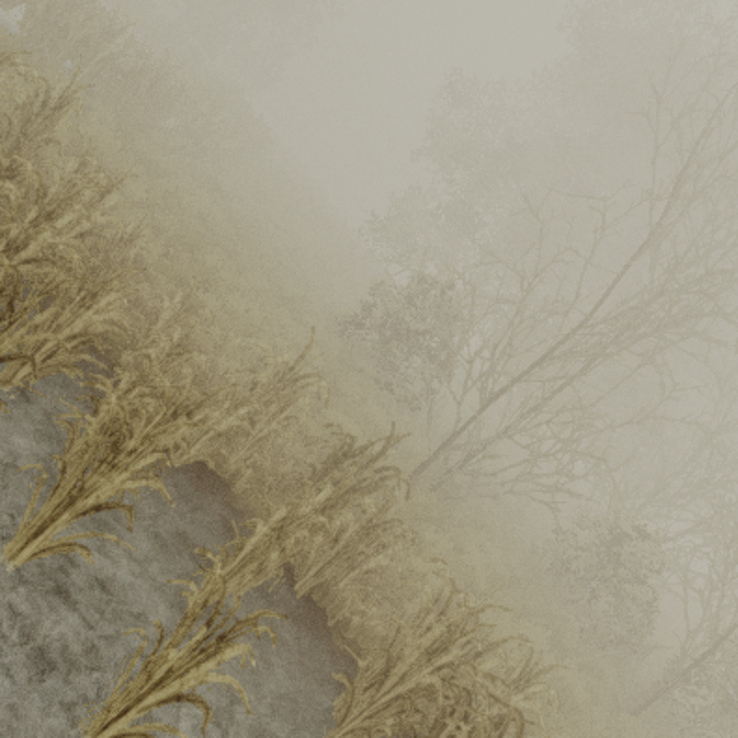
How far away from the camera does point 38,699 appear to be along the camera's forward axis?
4019mm

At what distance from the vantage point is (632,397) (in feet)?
71.5

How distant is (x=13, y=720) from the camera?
3.83m

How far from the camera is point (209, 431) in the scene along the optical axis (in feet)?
21.2

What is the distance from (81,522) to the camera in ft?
17.0

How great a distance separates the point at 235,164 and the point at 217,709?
18449mm

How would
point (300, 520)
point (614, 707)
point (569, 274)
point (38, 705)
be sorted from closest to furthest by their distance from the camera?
point (38, 705) < point (300, 520) < point (614, 707) < point (569, 274)

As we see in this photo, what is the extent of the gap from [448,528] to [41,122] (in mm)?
8639

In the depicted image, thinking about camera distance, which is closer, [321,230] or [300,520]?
[300,520]

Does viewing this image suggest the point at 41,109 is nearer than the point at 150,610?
No

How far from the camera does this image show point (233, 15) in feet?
108

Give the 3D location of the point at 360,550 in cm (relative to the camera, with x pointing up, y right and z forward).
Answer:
(-188, -8, 654)

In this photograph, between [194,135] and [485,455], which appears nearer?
[485,455]

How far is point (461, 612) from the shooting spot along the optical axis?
17.1ft

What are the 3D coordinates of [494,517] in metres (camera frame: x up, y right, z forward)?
(-3.19, 2.80, 13.54)

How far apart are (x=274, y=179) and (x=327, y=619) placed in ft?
72.7

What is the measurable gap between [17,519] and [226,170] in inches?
629

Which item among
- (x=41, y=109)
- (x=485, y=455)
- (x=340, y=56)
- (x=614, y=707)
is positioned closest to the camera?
(x=41, y=109)

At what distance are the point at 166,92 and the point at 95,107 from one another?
3.33m

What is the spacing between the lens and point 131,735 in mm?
3922

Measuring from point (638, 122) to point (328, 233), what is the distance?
13.6m

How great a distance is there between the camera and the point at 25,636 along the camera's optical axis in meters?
4.20
